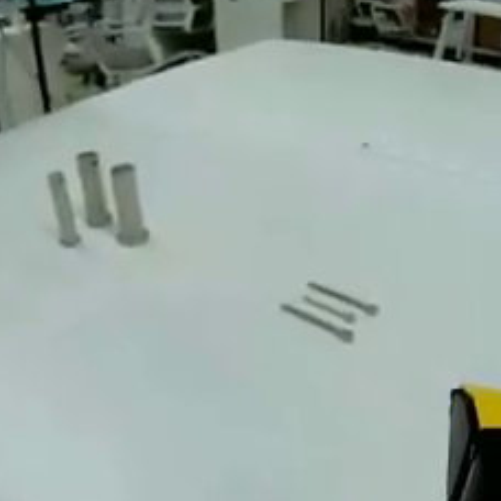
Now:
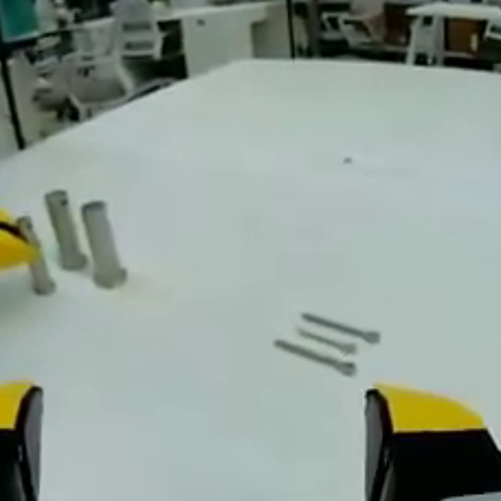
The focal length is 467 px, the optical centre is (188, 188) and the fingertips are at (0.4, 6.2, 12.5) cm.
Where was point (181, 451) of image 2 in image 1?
[187, 399]
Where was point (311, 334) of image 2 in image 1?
[314, 302]
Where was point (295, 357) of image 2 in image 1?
[299, 321]
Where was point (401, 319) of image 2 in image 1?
[401, 297]
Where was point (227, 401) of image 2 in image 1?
[234, 356]
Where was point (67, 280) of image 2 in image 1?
[91, 235]
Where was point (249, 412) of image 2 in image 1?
[253, 368]
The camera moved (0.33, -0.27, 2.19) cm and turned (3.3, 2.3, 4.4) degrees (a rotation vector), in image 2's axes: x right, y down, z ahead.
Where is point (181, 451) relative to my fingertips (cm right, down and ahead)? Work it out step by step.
Same point in image 1: (187, 399)
Lens distortion: too large to triangulate
Estimated depth ≈ 20.5 cm
Right of the camera ≈ -0.4 cm
Down from the camera ≈ 13.0 cm
From the fingertips = (right, down, depth) - fingertips = (-0.4, 13.0, 20.5) - (0.4, 6.2, 12.5) = (-0.8, 6.8, 8.0) cm
Between the fingers? no
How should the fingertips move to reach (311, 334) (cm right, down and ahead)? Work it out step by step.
Same point in image 1: (314, 302)
Lens distortion: too large to triangulate
Estimated depth ≈ 26.9 cm
Right of the camera ≈ 7.5 cm
Down from the camera ≈ 9.0 cm
From the fingertips = (right, down, depth) - fingertips = (7.5, 9.0, 26.9) - (0.4, 6.2, 12.5) = (7.1, 2.8, 14.4) cm
Between the fingers? no
